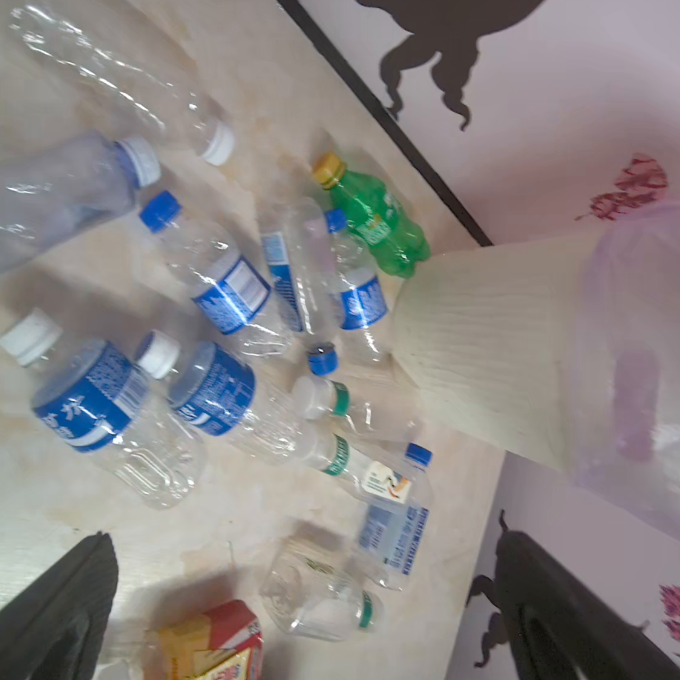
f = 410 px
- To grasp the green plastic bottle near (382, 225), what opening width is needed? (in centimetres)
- The green plastic bottle near (382, 225): about 5.4 centimetres.
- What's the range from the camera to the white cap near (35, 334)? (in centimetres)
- Somewhere near 25.5 centimetres.
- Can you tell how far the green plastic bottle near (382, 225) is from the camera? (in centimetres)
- The depth is 42.0 centimetres.
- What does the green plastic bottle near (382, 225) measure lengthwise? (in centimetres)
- I'd say 15.6 centimetres.
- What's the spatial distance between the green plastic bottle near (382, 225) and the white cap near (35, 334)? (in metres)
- 0.316 metres or so.
